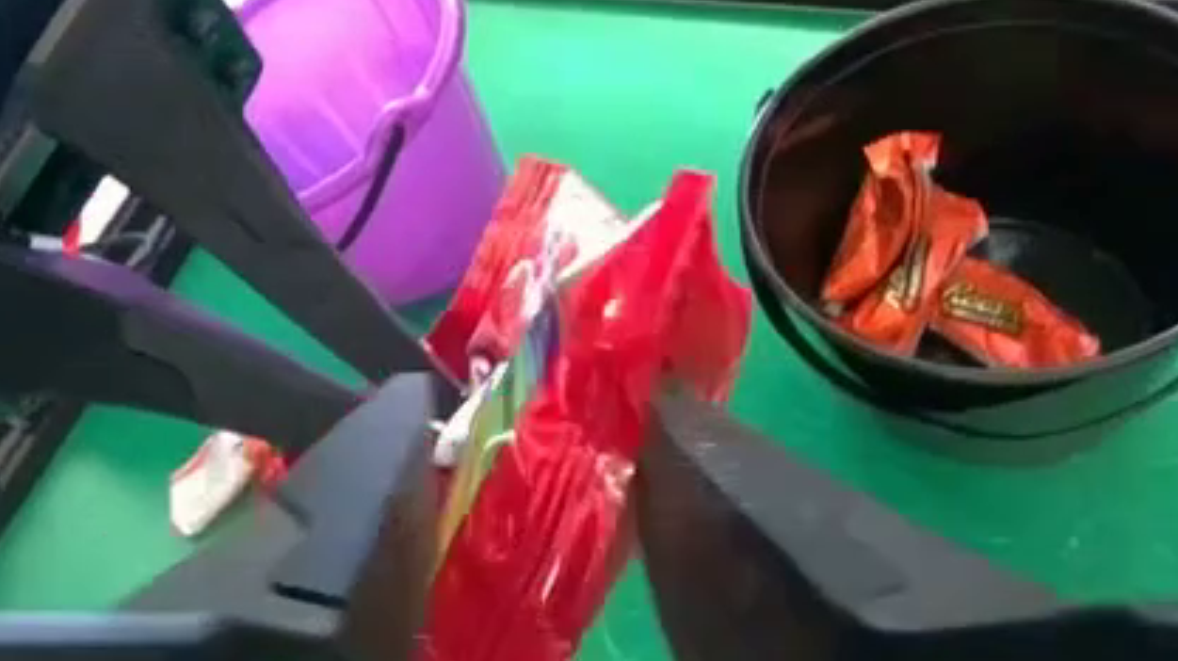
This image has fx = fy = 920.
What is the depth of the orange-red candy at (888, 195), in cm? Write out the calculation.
True span ≈ 6.6 cm
Edge pixels: (856, 300), (908, 132)
Span in the image = √((908 − 856)² + (300 − 132)²) = 176 px
Distance = focal length × true span ÷ span in the image = 920 × 6.6 ÷ 176 = 34.5 cm
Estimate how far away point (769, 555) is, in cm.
6.9
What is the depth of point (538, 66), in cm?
55.8
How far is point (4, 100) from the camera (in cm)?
12.9
